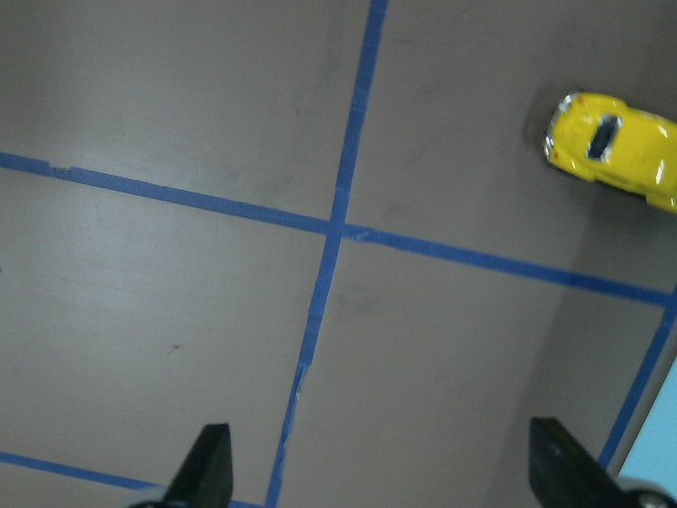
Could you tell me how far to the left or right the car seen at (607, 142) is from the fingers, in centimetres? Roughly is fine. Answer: It's 14 cm to the right.
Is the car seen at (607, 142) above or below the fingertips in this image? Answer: The car seen at (607, 142) appears above the fingertips in the image.
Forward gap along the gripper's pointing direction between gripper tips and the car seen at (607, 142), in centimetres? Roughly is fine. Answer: About 13 cm along the axis.
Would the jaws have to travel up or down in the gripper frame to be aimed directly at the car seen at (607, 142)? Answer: Move the gripper up.
